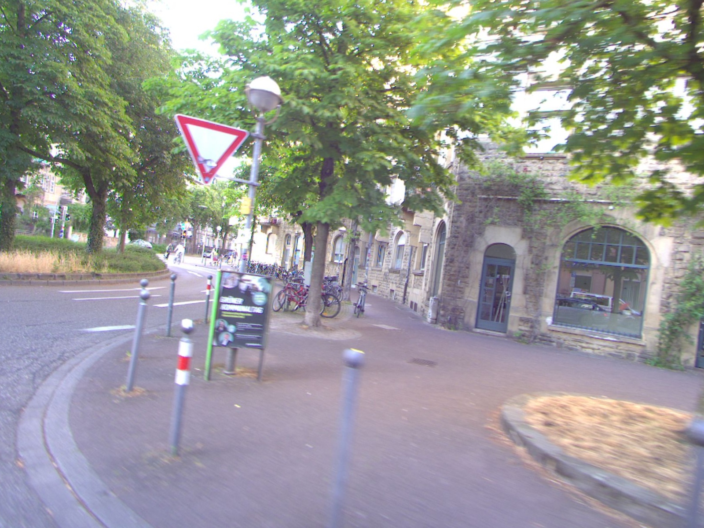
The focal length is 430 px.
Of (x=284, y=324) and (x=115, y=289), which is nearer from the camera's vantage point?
(x=284, y=324)

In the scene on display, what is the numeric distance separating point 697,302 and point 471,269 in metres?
5.68

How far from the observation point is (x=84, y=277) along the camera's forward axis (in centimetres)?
1434

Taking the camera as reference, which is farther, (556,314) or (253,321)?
(556,314)

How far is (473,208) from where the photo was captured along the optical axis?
13413 mm

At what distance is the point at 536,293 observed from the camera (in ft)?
40.5

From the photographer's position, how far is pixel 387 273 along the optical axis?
24896mm

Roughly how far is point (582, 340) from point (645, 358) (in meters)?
1.51

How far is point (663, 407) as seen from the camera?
21.0 ft

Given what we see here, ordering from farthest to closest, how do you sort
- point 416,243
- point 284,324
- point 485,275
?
point 416,243, point 485,275, point 284,324

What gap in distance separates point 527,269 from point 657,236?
10.9 feet

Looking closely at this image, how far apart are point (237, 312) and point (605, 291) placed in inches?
597

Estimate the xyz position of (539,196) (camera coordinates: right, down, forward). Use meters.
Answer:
(5.46, -1.90, 12.42)

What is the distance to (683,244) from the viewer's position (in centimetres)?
1074

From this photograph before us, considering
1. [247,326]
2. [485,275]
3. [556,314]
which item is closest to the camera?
[247,326]

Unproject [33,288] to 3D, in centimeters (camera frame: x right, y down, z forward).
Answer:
(-822, 63, 1161)

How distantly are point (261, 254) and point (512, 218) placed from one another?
108 feet

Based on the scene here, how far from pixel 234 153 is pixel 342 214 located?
2.61 metres

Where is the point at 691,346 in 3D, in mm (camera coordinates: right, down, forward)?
(8435, 1953, 10366)

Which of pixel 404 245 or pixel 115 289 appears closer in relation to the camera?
pixel 115 289

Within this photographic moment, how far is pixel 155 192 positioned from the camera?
76.7 feet

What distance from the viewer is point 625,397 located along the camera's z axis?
6787 mm

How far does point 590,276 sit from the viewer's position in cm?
1610
